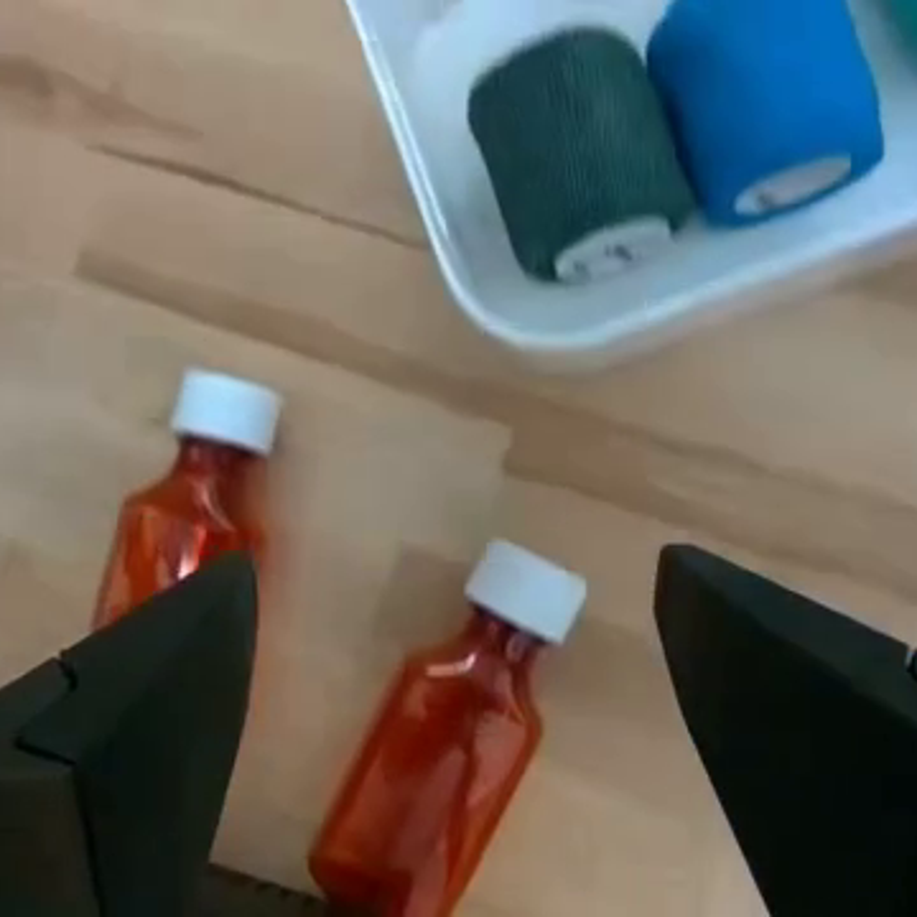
On screen, must the small green roll seen at 569,126 move down or up to reach the red bottle seen at 449,747?
Answer:
down
Work out the camera-relative left/right, up/down and forward/back move that takes the white cap seen at 523,589 to the spot where the small green roll seen at 569,126 is. In cm, please.
Answer:
0.8 centimetres right, 11.9 centimetres up and 2.5 centimetres back
Quick one: the white cap seen at 523,589 wider than 0.9 centimetres? Write 1 for yes and 0 for no.
Answer:
1
